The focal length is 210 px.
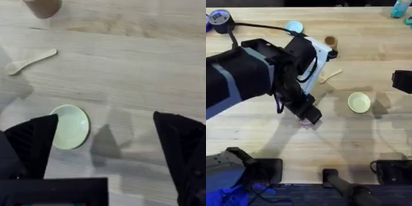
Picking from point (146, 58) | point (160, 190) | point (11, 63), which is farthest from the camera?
point (11, 63)

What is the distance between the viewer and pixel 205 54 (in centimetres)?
36.9

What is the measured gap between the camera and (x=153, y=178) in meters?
0.349

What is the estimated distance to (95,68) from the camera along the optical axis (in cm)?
39.4

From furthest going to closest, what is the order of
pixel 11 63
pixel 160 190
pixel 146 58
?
1. pixel 11 63
2. pixel 146 58
3. pixel 160 190

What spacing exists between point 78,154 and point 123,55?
200 mm

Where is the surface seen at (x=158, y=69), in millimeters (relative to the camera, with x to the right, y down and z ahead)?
(101, -61, 377)

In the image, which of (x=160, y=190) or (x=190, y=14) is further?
(x=190, y=14)

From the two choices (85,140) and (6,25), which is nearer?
(85,140)

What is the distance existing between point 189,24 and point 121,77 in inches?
6.21

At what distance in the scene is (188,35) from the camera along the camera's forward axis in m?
0.379

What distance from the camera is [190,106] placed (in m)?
0.359

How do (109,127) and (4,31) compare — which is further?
(4,31)

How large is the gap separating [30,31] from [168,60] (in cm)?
28.2

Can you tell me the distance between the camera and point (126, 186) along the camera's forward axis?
353 millimetres

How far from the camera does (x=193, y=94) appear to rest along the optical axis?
0.361 metres

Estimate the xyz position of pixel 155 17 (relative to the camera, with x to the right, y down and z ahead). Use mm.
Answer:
(99, -164, 394)

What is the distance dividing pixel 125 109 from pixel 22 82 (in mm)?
207

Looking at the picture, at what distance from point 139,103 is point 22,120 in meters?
0.221

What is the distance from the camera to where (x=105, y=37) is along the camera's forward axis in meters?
0.402

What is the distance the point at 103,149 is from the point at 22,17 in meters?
0.318

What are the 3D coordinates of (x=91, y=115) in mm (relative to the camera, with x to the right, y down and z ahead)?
(-20, 23, 380)

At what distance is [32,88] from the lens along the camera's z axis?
405mm
